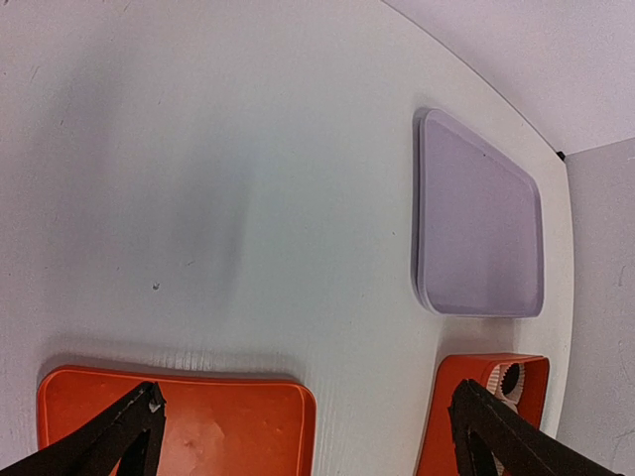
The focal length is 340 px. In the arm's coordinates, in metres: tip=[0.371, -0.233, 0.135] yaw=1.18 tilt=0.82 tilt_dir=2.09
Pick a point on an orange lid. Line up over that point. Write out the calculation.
Orange lid: pixel (228, 426)
Going straight down, the gripper lands at: (197, 344)
Error right in the image ≈ 0.019 m
Error up in the image ≈ -0.060 m
Image right, in the arm's axes = (cos(yaw), sin(yaw)) = (cos(1.18), sin(1.18)) = (0.381, 0.925)
Image up, in the arm's axes = (-sin(yaw), cos(yaw)) = (-0.925, 0.381)
Move = error right × image right + error up × image up = 0.019 × (0.381, 0.925) + (-0.060) × (-0.925, 0.381) = (0.063, -0.005) m
New position = tip + move = (0.371, -0.233) + (0.063, -0.005) = (0.434, -0.238) m
Length of the move = √(0.063² + (-0.005)²) = 0.063 m
Already lined up (within 0.02 m)? 0.063 ≥ 0.02, so no
